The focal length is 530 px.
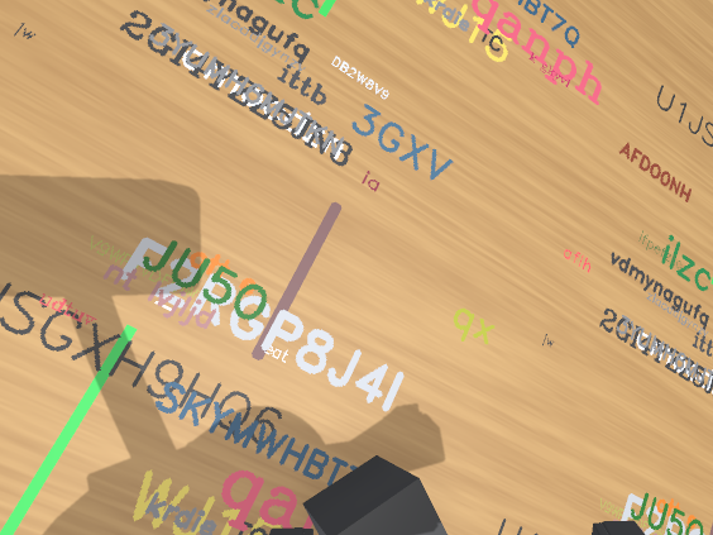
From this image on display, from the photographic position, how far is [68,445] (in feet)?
0.677

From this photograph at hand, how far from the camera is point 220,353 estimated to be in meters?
0.228

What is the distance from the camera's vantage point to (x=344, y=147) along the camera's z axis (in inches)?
10.23

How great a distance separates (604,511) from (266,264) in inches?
8.60

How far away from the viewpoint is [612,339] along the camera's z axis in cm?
29.0

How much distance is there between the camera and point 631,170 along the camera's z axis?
31.2cm

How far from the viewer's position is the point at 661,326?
30.1cm

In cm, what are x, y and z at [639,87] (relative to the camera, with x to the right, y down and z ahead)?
(17.4, -11.1, 32.4)

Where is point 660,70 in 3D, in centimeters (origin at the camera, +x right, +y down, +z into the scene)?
(19.2, -12.4, 33.2)

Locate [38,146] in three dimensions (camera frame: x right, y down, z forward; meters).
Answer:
(-0.128, -0.049, 0.220)

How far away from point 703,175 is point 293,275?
0.271 m

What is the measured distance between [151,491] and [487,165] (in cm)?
22.1

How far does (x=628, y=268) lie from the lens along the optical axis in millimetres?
301

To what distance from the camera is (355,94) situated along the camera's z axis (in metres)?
0.266

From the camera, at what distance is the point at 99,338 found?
215mm

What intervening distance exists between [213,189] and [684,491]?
30.1 cm
